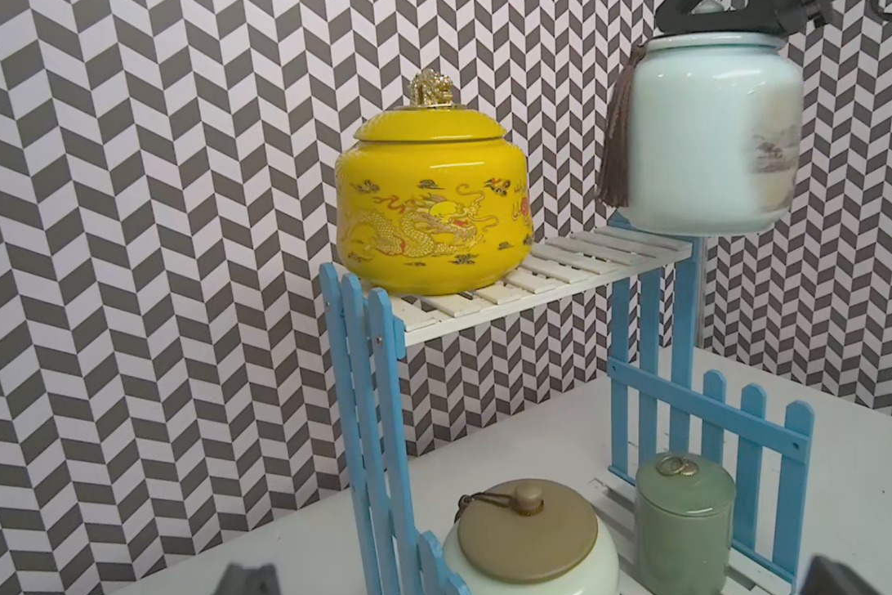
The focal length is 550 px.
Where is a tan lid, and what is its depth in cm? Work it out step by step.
Location: (528, 525)
Edges: (458, 531), (597, 531)
Apparent size = 597 - 458 = 139 px
Actual size ≈ 9.6 cm
Distance from the camera = focal length · actual size / apparent size = 550 · 9.6 / 139 = 38.0 cm
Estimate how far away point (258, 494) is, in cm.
59.8
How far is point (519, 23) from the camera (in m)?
0.697
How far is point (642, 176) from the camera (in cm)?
35.2
